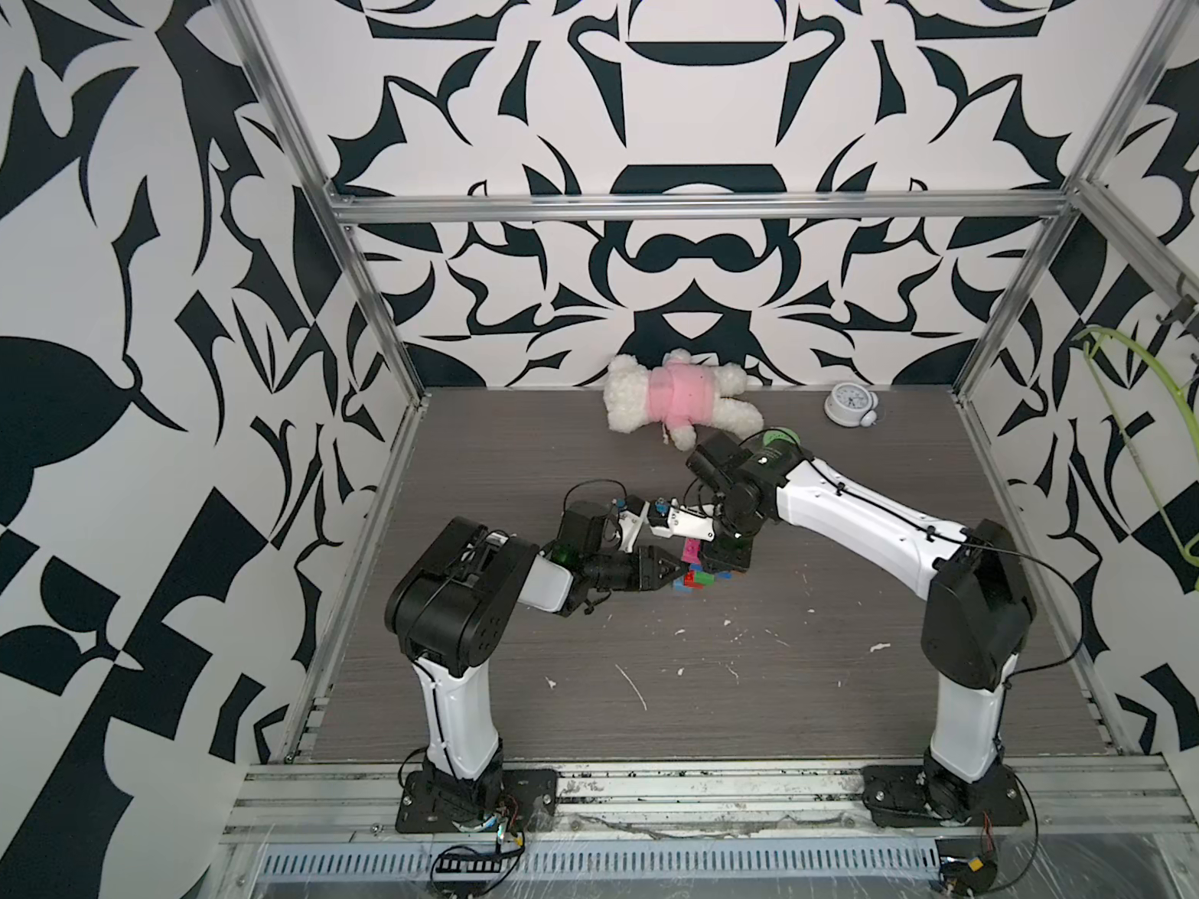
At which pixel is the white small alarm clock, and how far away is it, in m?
(852, 404), 1.160 m
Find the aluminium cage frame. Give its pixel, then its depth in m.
(1116, 835), 0.735 m
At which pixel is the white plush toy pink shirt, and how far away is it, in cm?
(679, 393), 109.8 cm
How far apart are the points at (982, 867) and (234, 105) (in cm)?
137.7
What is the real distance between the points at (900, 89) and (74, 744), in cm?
123.0
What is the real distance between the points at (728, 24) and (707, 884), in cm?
109.1
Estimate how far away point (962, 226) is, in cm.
99.6
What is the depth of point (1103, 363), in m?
0.892
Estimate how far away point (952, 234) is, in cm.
101.6
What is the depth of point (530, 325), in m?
1.146
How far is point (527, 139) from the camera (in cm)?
87.7
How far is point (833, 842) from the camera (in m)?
0.728
